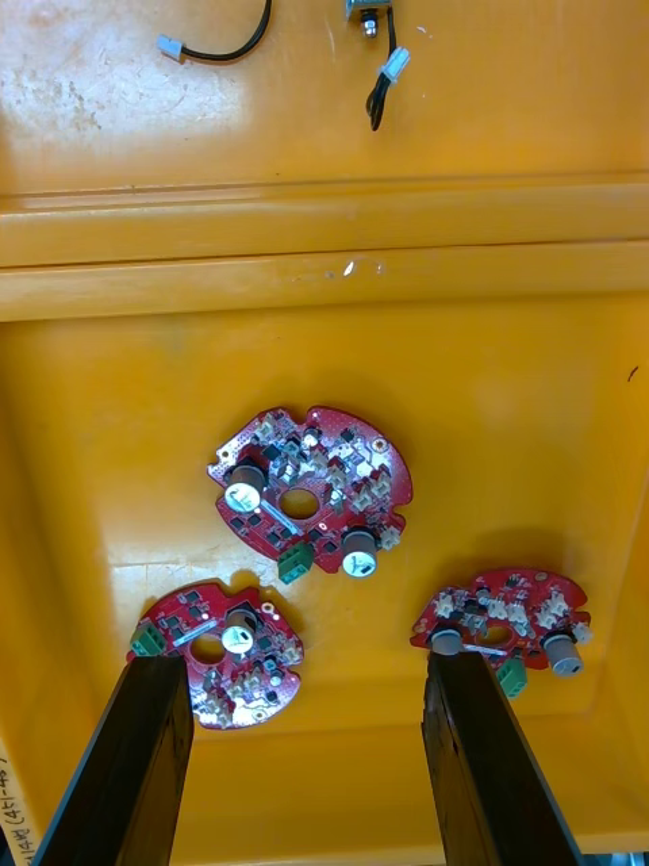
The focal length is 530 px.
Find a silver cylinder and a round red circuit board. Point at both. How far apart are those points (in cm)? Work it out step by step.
Silver cylinder: at (561, 654), depth ≈ 27.8 cm
Round red circuit board: at (530, 605), depth ≈ 27.1 cm
Difference across the image ≈ 3.5 cm
Depth difference = 27.8 - 27.1 = 0.7 cm
Total distance = sqrt(difference across the image^2 + depth difference^2) = sqrt(3.5^2 + 0.7^2) = 3.6 cm
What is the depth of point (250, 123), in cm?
19.7
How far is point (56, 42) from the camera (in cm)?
18.4
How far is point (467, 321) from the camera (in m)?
0.227
